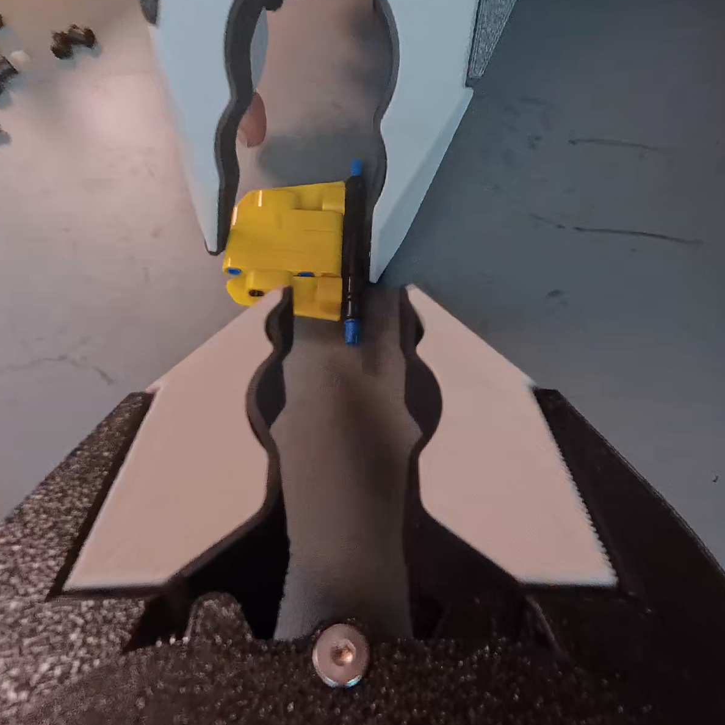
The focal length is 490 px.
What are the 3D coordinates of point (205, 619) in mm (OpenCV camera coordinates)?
(-19, 30, 59)

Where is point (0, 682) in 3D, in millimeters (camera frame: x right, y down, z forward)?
(-39, 34, 54)

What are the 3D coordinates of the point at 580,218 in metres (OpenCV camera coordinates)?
(0.078, -0.052, 0.175)

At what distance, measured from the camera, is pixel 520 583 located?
0.064 m

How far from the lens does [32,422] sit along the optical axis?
0.532 feet

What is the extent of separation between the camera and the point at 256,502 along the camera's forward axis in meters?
0.073

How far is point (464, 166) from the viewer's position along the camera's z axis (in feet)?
0.598

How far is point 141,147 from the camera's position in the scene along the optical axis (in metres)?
0.189

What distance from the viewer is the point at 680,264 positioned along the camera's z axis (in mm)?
169

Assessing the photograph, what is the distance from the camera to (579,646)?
0.191 ft

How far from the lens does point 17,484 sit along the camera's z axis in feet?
0.515

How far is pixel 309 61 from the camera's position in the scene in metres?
0.197
